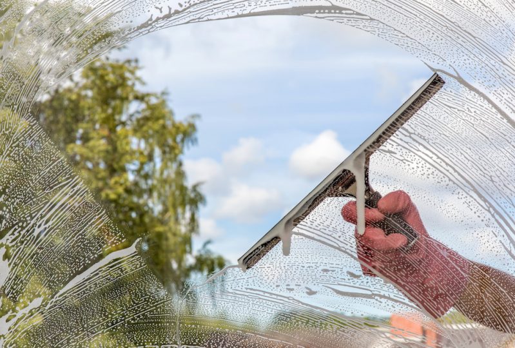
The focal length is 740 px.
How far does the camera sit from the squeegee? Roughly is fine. 37 inches.
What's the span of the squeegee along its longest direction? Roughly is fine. 13 inches.
